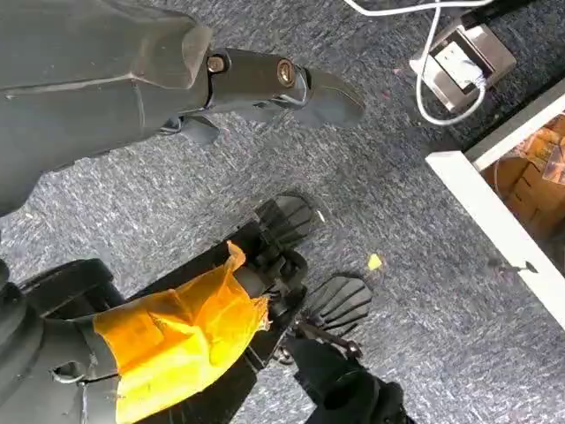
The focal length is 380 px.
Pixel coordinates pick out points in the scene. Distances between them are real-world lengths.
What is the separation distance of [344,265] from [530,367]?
397 millimetres

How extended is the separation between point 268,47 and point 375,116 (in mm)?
235

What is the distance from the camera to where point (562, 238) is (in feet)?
2.060

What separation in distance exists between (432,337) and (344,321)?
171mm

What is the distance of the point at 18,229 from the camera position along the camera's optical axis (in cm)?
84.0

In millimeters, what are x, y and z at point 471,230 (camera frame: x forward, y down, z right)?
(706, 33, 345)

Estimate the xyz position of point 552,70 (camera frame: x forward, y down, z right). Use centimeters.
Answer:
(65.0, -23.7, 45.1)

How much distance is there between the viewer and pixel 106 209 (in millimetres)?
802

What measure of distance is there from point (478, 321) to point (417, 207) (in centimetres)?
24.9

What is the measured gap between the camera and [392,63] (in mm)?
680

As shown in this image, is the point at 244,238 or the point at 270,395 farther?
the point at 270,395

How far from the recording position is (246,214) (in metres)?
0.756

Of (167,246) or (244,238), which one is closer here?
(244,238)

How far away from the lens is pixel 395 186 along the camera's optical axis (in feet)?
2.330

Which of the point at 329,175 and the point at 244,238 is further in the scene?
the point at 329,175

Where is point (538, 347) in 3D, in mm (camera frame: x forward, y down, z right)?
(724, 254, 478)

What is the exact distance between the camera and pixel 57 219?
82.2 cm

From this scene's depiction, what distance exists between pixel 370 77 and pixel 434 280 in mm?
396

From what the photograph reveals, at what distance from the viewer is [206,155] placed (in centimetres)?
75.3

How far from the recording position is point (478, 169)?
57.2cm

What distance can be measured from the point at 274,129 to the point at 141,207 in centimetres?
32.5
